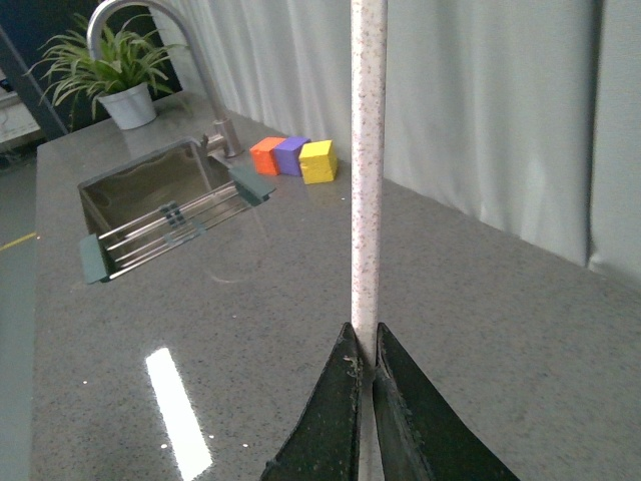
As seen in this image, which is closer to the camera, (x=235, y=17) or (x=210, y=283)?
(x=210, y=283)

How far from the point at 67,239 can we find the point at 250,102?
0.61 metres

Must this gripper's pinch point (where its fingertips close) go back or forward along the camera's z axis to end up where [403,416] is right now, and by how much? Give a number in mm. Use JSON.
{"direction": "back", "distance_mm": 32}

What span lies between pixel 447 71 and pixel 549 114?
5.82 inches

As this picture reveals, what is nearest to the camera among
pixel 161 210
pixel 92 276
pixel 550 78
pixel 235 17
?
pixel 550 78

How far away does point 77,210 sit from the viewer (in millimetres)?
999

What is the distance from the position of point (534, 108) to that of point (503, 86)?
47 mm

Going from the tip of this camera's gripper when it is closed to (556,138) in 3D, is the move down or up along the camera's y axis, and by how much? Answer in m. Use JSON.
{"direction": "up", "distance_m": 0.140}

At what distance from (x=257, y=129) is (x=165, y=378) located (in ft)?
2.66

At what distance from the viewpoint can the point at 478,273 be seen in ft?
1.64

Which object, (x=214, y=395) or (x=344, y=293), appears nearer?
(x=214, y=395)

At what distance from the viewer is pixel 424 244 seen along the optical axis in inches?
22.48

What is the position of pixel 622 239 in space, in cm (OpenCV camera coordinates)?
(32.9, -0.6, 43.1)

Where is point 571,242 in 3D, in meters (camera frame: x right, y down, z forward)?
(0.306, -0.004, 0.484)

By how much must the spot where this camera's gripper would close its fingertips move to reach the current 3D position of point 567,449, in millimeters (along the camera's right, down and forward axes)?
(193, 144, 222)

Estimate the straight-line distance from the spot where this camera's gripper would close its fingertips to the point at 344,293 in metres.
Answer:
0.43

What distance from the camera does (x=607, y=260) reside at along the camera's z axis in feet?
1.49

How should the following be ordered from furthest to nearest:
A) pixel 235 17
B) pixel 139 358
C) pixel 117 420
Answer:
pixel 235 17, pixel 139 358, pixel 117 420

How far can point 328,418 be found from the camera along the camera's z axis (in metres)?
0.07

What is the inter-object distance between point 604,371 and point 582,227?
176 millimetres

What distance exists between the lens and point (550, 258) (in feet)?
1.61

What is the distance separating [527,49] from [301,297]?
1.282 ft

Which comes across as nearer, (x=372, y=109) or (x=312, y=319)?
(x=372, y=109)

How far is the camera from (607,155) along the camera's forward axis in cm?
39.9

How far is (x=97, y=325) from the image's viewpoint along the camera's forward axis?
608mm

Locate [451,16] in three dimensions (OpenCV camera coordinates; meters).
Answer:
(0.157, -0.276, 0.476)

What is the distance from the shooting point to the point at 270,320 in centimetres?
52.5
